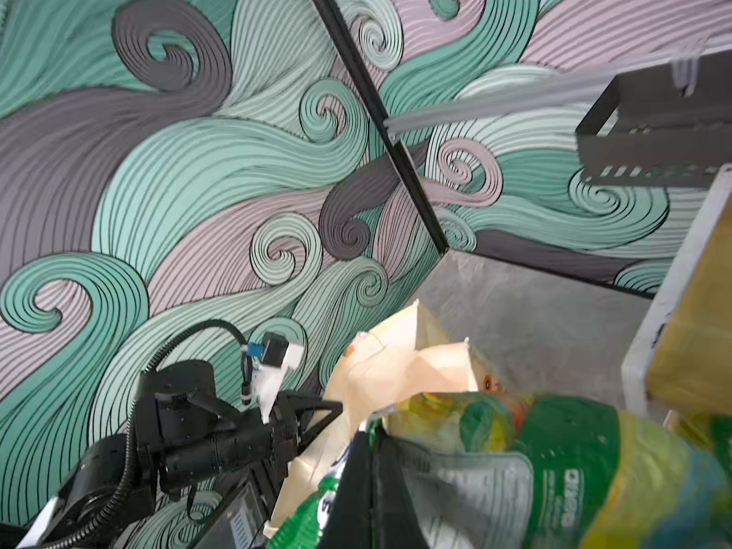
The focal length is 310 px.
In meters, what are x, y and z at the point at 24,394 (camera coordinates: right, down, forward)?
(-0.558, 0.183, 0.514)

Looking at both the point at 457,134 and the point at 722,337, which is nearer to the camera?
the point at 722,337

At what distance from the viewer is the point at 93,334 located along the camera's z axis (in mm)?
549

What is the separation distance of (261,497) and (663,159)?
2.911 ft

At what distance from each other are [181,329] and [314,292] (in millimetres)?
295

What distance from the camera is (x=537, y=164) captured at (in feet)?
1.878

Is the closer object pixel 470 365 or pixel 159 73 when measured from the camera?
pixel 470 365

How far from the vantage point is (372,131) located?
30.16 inches

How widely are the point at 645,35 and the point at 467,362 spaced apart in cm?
41.5

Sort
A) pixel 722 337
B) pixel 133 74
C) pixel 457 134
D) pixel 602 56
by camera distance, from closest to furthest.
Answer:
1. pixel 722 337
2. pixel 602 56
3. pixel 133 74
4. pixel 457 134

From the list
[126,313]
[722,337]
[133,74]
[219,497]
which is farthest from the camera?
[219,497]

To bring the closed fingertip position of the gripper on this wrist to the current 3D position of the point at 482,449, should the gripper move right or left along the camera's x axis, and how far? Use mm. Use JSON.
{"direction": "right", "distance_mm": 37}

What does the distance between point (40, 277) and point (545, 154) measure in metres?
0.863

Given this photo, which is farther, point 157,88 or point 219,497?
point 219,497

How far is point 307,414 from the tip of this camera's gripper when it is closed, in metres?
0.353

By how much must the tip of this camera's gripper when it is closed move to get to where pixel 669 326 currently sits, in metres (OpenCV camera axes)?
(0.218, -0.014, 0.124)

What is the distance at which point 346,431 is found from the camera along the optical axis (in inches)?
17.07

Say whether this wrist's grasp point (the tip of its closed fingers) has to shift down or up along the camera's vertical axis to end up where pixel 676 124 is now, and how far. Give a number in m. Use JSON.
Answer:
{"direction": "up", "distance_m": 0.213}

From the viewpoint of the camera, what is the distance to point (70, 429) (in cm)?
56.2

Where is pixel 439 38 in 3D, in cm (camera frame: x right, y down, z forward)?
(12.8, -38.3, 52.6)

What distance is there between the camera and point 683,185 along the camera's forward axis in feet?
0.941

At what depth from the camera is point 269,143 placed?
63.9 centimetres

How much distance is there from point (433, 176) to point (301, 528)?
2.642 ft

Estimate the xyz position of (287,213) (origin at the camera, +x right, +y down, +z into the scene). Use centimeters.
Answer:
(-17.5, -12.8, 69.4)

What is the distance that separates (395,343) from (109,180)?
529 millimetres

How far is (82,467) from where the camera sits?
0.320 m

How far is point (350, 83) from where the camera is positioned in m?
0.706
